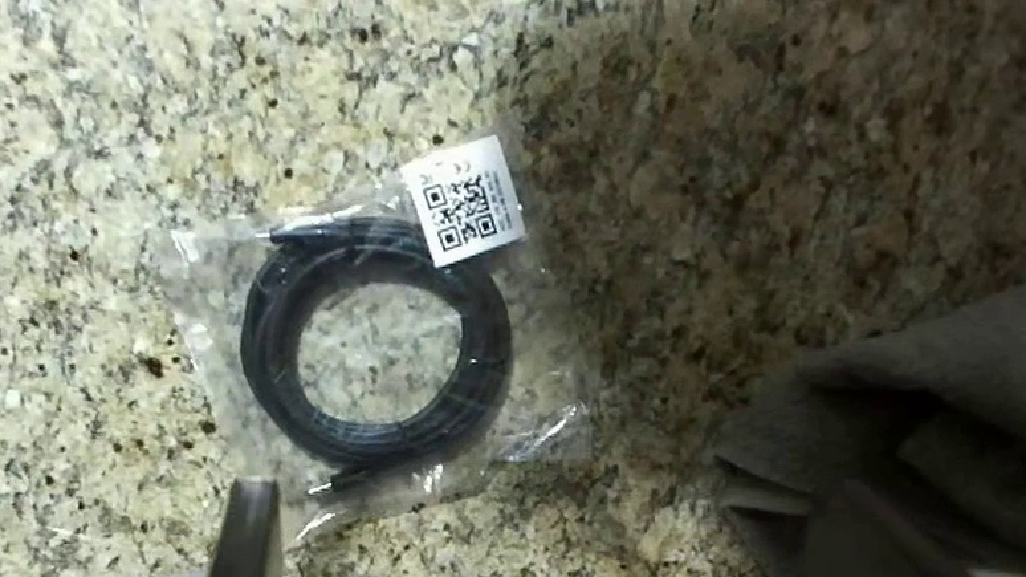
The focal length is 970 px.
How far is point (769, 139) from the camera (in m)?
0.477
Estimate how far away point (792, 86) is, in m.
0.471
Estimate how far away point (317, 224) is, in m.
0.465
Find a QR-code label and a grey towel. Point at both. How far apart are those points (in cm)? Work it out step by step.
QR-code label: pixel (459, 181), depth ≈ 46.3 cm
Grey towel: pixel (1018, 410), depth ≈ 43.4 cm
Gap across the image ≈ 27.0 cm
Depth gap = 46.3 - 43.4 = 2.9 cm
Straight-line distance = sqrt(gap across the image^2 + depth gap^2) = sqrt(27.0^2 + 2.9^2) = 27.2 cm
